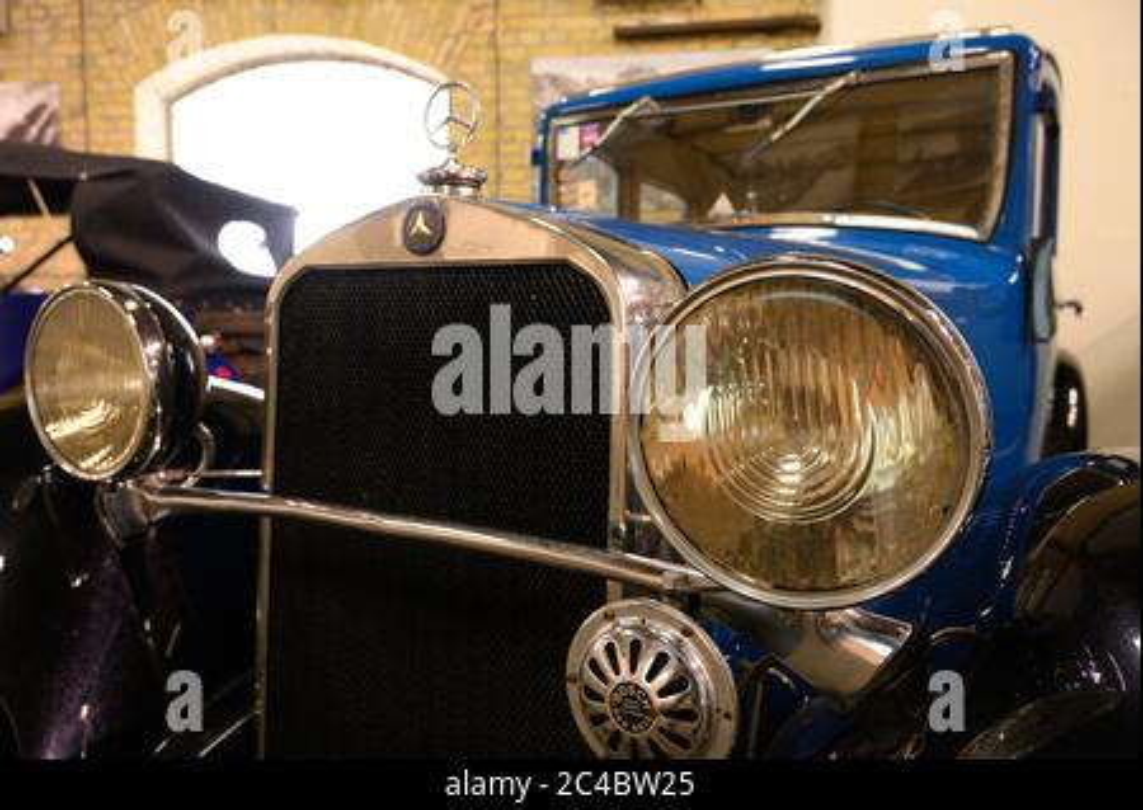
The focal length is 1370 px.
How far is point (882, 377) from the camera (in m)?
0.99
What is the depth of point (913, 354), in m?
0.98
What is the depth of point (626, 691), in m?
1.07
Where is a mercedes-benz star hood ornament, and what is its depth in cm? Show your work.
Pixel: (453, 138)
Edge pixels: (450, 82), (453, 191)
Span in pixels = √((453 - 450)² + (191 - 82)²) = 109 px
Physical span ≈ 11.8 cm
Depth = focal length · physical span / span in pixels = 1370 · 11.8 / 109 = 148.3 cm
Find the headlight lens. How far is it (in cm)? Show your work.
Pixel: (811, 435)
Edge pixels: (636, 460), (986, 410)
Span in pixels = √((986 - 636)² + (460 - 410)²) = 354 px
Physical span ≈ 26.0 cm
Depth = focal length · physical span / span in pixels = 1370 · 26.0 / 354 = 100.6 cm
